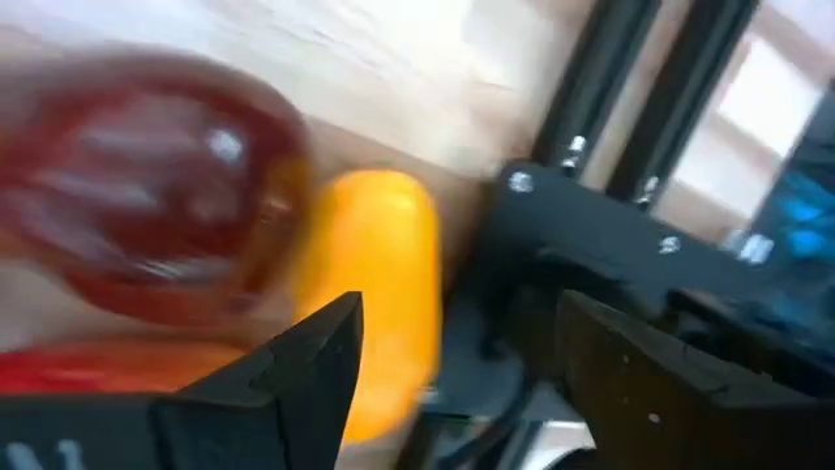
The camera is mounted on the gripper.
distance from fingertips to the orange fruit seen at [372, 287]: 0.047 m
